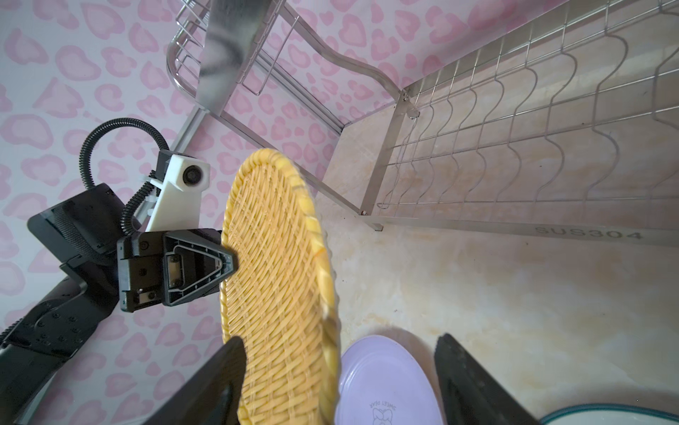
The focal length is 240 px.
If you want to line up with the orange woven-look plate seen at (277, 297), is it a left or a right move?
Left
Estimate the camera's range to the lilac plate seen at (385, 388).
Approximately 33.2 centimetres
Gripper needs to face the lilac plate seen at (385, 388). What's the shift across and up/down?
Right 7.0 centimetres, down 26.6 centimetres
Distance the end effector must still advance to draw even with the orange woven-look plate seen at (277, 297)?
Approximately 4.6 centimetres
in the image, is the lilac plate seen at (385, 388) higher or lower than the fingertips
Lower
